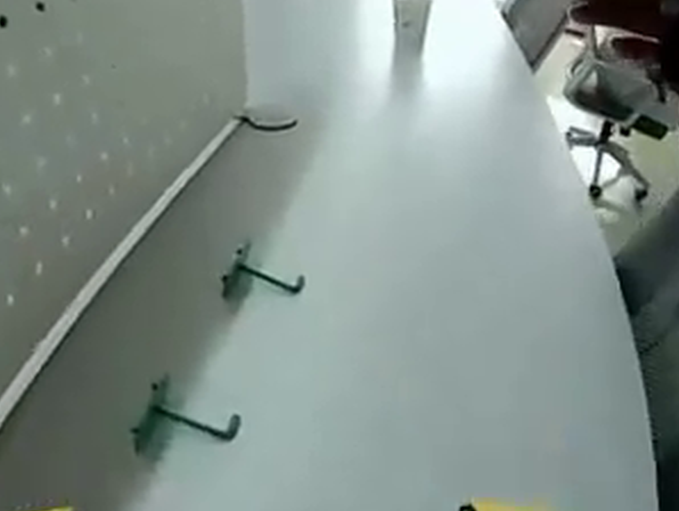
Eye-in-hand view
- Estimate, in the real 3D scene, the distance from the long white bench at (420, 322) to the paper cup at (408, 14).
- 64.2 cm
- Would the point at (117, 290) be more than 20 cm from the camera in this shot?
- yes
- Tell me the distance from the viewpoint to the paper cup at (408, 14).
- 73.8 cm
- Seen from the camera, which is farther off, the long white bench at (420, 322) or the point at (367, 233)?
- the point at (367, 233)
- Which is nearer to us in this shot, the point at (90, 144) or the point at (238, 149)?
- the point at (90, 144)
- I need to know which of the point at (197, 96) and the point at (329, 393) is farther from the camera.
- the point at (197, 96)
